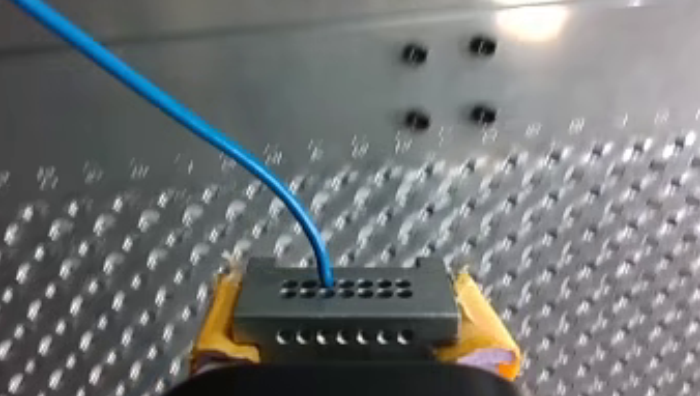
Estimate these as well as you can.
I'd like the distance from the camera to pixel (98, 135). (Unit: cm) Depth: 27.0 centimetres.
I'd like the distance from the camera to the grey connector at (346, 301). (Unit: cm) Depth: 12.2 centimetres.
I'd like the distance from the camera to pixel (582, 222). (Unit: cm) Depth: 30.6 centimetres.
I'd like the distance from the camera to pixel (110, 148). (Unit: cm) Depth: 27.2 centimetres.
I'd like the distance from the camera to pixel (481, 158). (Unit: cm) Depth: 29.0 centimetres.
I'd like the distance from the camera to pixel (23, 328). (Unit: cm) Depth: 29.8 centimetres.
